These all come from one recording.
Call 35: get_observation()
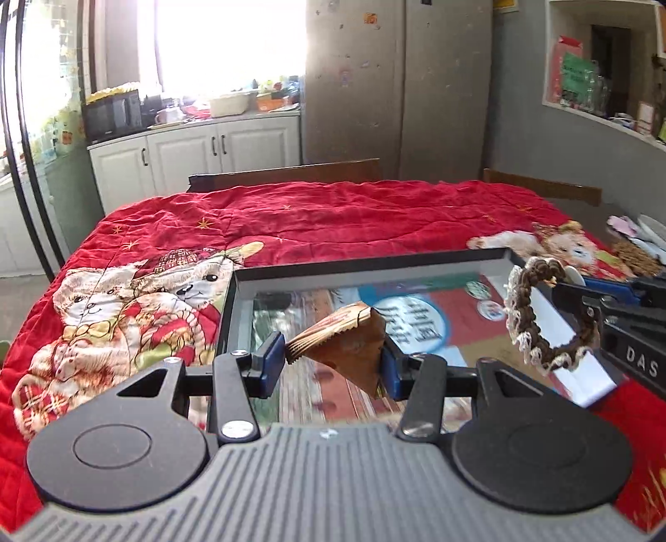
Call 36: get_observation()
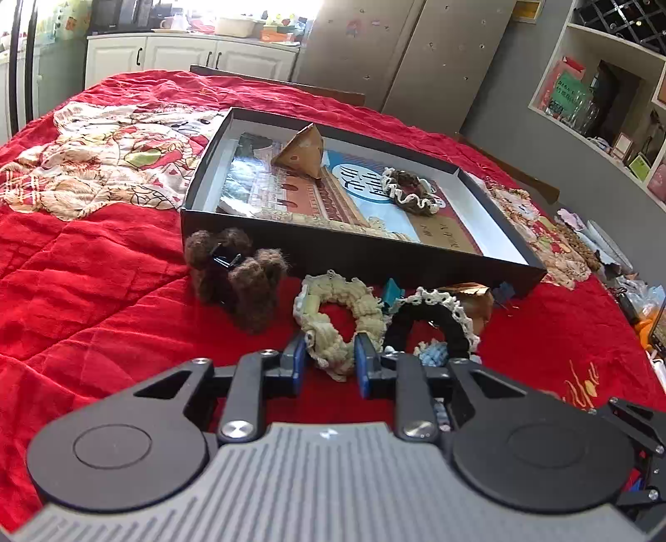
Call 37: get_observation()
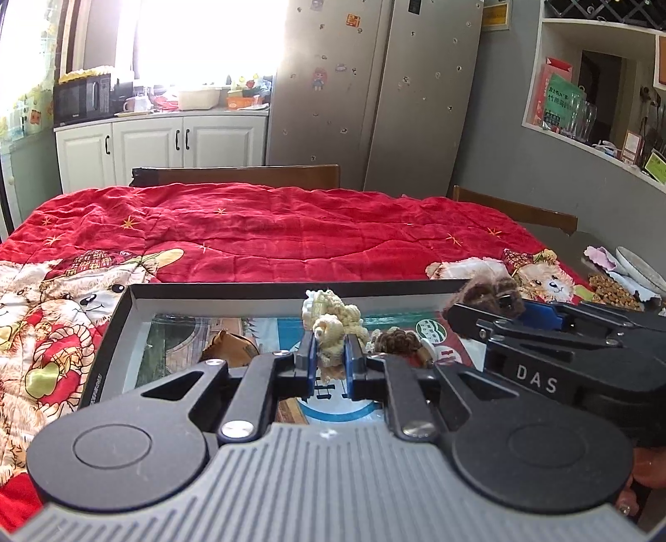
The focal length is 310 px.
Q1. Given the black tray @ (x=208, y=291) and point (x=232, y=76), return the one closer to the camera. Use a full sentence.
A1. Measured from the camera, the closer of the black tray @ (x=208, y=291) and point (x=232, y=76) is the black tray @ (x=208, y=291).

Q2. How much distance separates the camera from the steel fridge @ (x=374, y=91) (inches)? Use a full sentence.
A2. Seen from the camera, the steel fridge @ (x=374, y=91) lies at a depth of 45.7 inches.

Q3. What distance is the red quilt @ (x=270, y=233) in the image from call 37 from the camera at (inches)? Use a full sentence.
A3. In camera coordinates, the red quilt @ (x=270, y=233) in the image from call 37 has a depth of 15.0 inches.

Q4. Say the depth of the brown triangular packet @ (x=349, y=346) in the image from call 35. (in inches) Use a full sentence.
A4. The image puts the brown triangular packet @ (x=349, y=346) in the image from call 35 at a depth of 5.3 inches.

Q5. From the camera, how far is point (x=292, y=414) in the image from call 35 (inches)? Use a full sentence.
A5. Point (x=292, y=414) in the image from call 35 appears at a camera distance of 7.9 inches.

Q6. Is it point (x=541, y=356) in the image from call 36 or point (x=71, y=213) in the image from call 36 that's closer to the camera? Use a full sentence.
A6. In the depth comparison of point (x=541, y=356) in the image from call 36 and point (x=71, y=213) in the image from call 36, the closer one is point (x=71, y=213) in the image from call 36.

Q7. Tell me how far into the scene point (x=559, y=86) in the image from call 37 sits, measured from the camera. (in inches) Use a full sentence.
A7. Measured from the camera, point (x=559, y=86) in the image from call 37 is 30.9 inches away.

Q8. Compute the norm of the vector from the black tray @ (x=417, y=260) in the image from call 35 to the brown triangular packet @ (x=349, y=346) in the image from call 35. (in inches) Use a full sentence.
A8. The segment joining the black tray @ (x=417, y=260) in the image from call 35 and the brown triangular packet @ (x=349, y=346) in the image from call 35 has a length of 8.1 inches.

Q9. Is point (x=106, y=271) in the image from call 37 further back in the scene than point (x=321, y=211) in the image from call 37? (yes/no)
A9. No

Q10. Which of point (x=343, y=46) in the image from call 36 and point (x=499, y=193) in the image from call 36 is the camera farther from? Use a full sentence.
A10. Checking point (x=343, y=46) in the image from call 36 against point (x=499, y=193) in the image from call 36, the farther from the camera turns out to be point (x=343, y=46) in the image from call 36.

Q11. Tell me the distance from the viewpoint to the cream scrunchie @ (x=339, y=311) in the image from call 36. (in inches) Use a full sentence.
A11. The camera's distance to the cream scrunchie @ (x=339, y=311) in the image from call 36 comes out to 7.5 inches.

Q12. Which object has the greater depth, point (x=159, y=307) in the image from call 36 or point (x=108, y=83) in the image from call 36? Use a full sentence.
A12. When point (x=159, y=307) in the image from call 36 and point (x=108, y=83) in the image from call 36 are compared by camera distance, the farther is point (x=108, y=83) in the image from call 36.

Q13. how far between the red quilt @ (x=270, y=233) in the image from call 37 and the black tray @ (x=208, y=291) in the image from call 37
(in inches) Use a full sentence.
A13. Taking depth into account, the red quilt @ (x=270, y=233) in the image from call 37 and the black tray @ (x=208, y=291) in the image from call 37 are 6.5 inches apart.

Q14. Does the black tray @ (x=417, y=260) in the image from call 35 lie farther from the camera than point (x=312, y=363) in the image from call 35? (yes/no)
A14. Yes

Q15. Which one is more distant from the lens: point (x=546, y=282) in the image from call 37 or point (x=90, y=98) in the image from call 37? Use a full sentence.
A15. From the camera's viewpoint, the farther of point (x=546, y=282) in the image from call 37 and point (x=90, y=98) in the image from call 37 is point (x=90, y=98) in the image from call 37.

